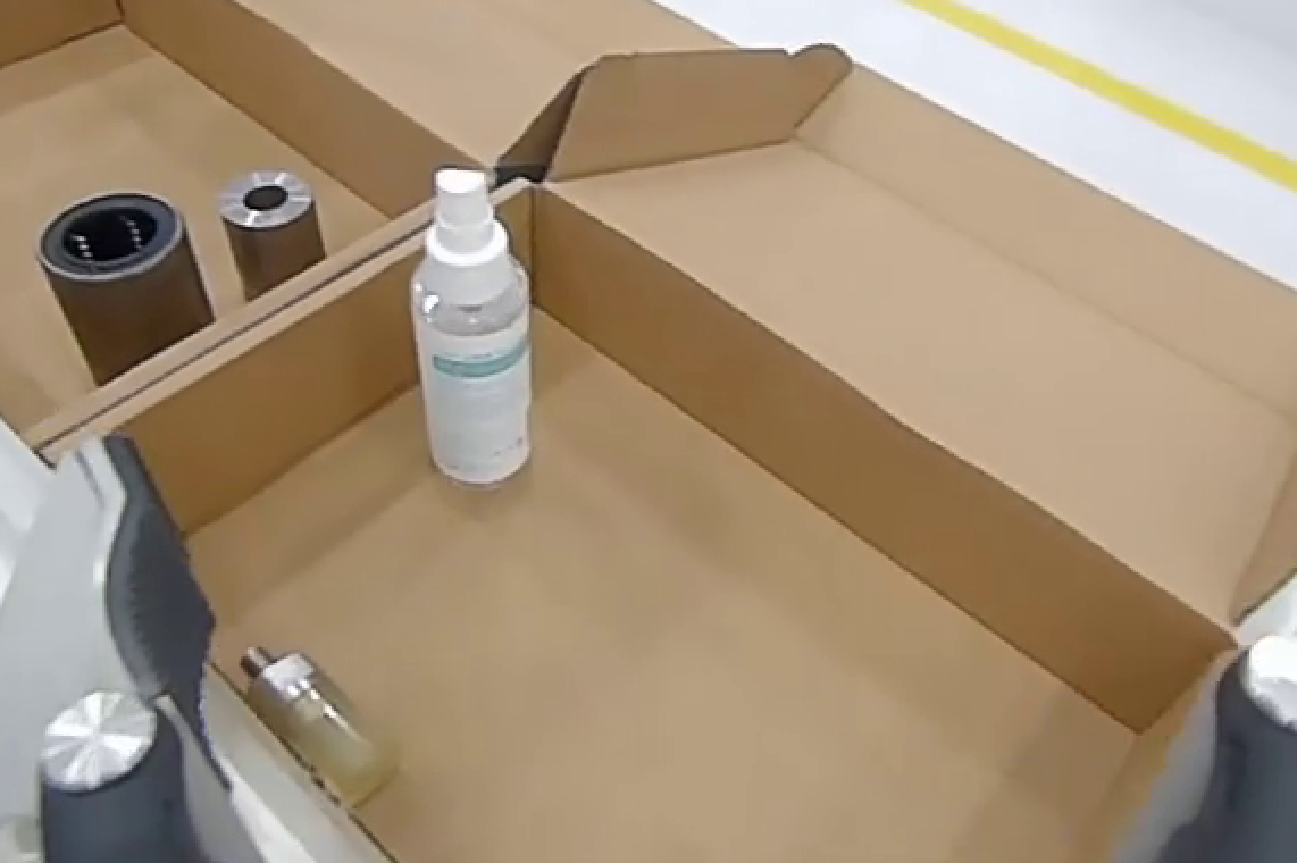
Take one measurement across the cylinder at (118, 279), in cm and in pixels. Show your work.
Real size ≈ 5.0 cm
Endpoints: (61, 308), (187, 245)
Apparent size = sqrt((187 - 61)^2 + (308 - 245)^2) = 141 px
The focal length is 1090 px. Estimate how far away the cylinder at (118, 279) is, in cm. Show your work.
Distance from the camera = focal length * real size / apparent size = 1090 * 5.0 / 141 = 38.7 cm
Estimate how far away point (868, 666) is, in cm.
40.5
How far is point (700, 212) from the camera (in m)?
0.490
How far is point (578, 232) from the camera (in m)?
0.467
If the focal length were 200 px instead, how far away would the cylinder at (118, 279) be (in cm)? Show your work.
Distance from the camera = focal length * real size / apparent size = 200 * 5.0 / 141 = 7.1 cm
